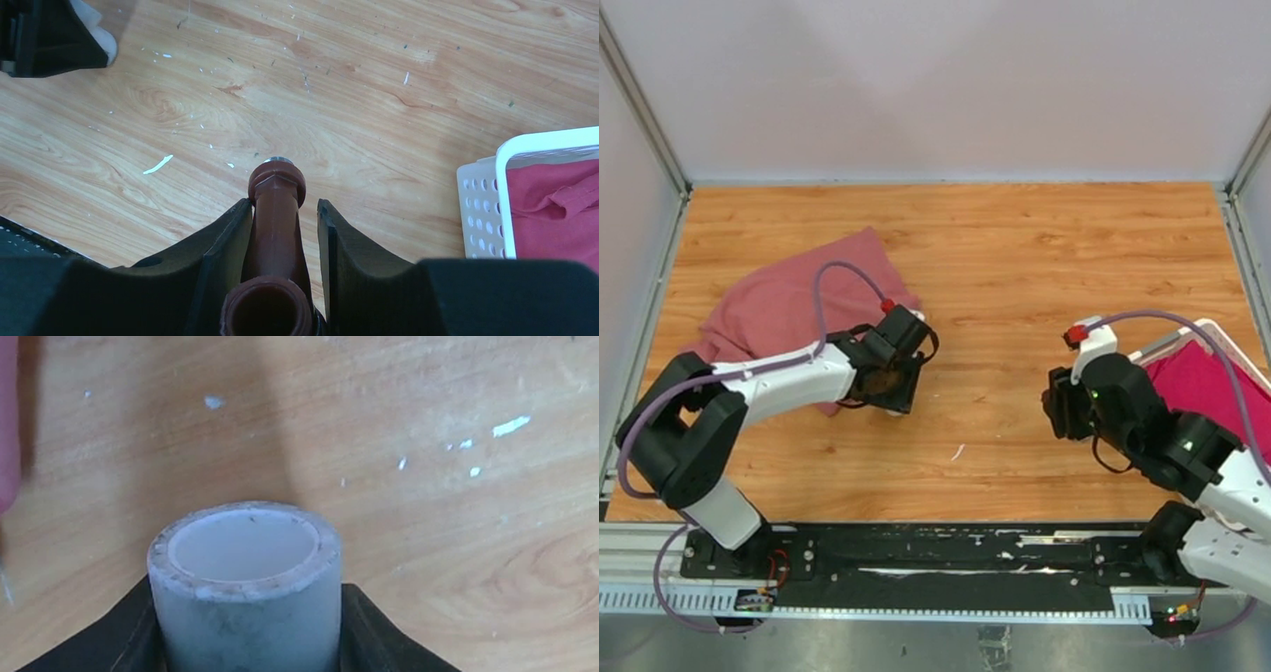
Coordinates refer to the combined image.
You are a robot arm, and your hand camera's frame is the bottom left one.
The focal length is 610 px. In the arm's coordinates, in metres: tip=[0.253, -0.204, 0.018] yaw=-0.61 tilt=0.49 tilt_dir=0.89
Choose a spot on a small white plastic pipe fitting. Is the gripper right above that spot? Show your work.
Small white plastic pipe fitting: pixel (245, 623)
Where the gripper would land: (258, 592)
Offset right in the picture ≈ -0.003 m
Offset up in the picture ≈ 0.021 m (as if seen from straight overhead; perspective puts the point's pixel below the landing spot)
Picture right, in the arm's axes = (cos(yaw), sin(yaw)) = (cos(-0.61), sin(-0.61)) = (0.820, -0.573)
Picture up, in the arm's axes = (-sin(yaw), cos(yaw)) = (0.573, 0.820)
Move = offset right × picture right + offset up × picture up = -0.003 × (0.820, -0.573) + 0.021 × (0.573, 0.820) = (0.010, 0.019) m
New position = tip + move = (0.253, -0.204) + (0.010, 0.019) = (0.263, -0.185) m
Length of the move = √(0.010² + 0.019²) = 0.021 m
Lined up (within 0.02 m)? 0.021 ≥ 0.02, so no
